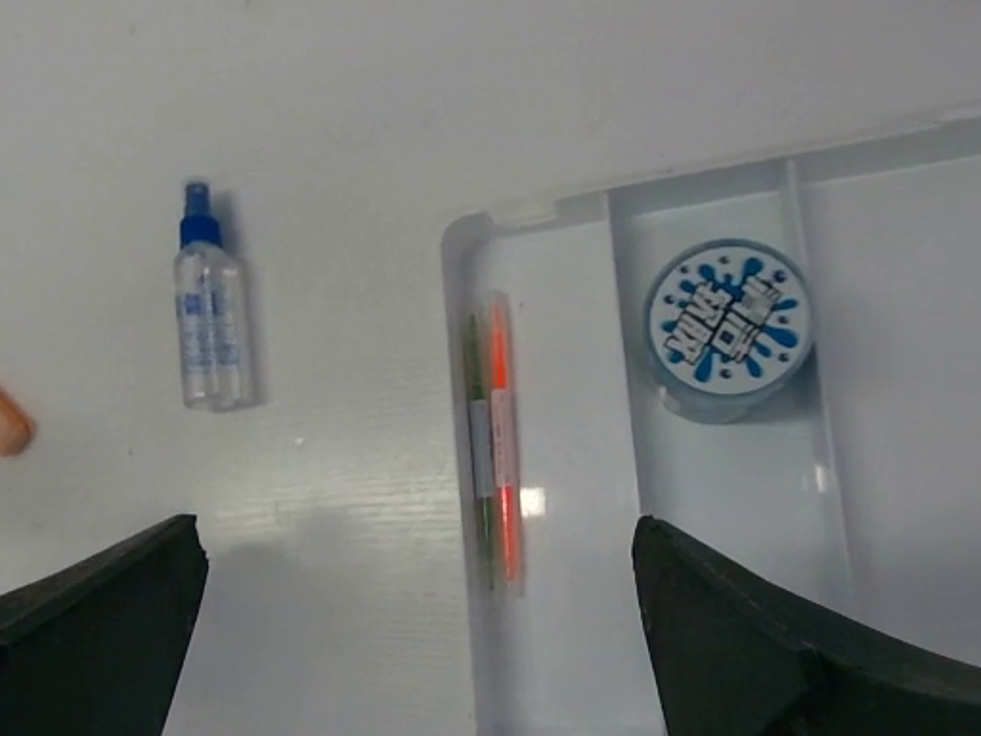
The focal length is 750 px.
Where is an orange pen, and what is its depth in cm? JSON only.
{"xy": [501, 379], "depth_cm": 37.5}
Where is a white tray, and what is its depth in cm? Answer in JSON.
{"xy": [876, 492], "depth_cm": 32.7}
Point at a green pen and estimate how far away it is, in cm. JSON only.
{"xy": [480, 425], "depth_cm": 37.6}
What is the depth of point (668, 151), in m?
0.371
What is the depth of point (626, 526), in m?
0.354
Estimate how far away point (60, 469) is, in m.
0.446
